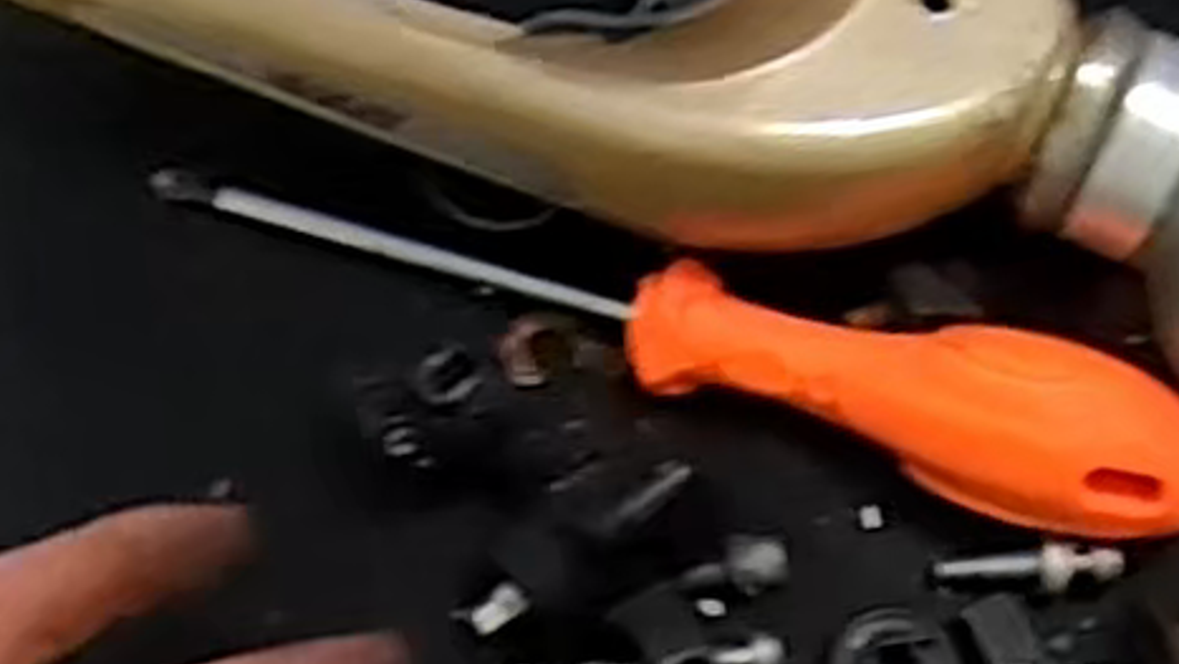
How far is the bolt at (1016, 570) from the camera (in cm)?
32.4
